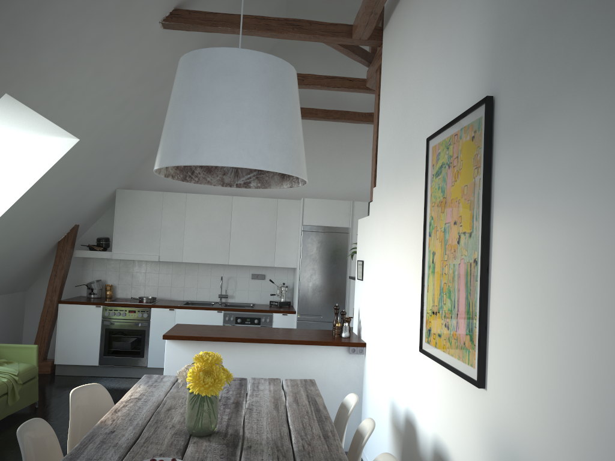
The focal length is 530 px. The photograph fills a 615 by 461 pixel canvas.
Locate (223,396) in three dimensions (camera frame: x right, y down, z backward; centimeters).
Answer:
(-48, 96, -308)

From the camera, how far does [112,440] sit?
227cm

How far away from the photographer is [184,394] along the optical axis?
3078 millimetres

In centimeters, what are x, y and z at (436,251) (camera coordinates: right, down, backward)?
(66, 11, -272)

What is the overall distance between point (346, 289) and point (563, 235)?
17.1ft

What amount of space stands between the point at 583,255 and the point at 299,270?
5338 millimetres

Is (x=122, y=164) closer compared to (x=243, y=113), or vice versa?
(x=243, y=113)

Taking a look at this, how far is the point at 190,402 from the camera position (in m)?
2.38

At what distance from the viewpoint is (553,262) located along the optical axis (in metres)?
1.67

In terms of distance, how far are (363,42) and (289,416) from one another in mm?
3248

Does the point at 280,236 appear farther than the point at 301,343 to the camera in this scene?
Yes

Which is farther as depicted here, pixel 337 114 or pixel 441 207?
pixel 337 114

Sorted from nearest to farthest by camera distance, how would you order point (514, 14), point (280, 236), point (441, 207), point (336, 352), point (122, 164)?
point (514, 14) < point (441, 207) < point (336, 352) < point (122, 164) < point (280, 236)

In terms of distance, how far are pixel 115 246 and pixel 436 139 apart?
5.20 m

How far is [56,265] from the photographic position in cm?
665

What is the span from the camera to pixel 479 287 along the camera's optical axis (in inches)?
85.1

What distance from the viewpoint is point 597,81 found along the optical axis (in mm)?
1498

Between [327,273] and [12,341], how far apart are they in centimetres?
415

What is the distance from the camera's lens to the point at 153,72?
510 centimetres

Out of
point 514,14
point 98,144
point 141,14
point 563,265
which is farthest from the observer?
point 98,144

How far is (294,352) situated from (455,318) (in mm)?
2286

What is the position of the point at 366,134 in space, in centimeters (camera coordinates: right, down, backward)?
(85, -138, -770)

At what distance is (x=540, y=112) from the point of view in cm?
181
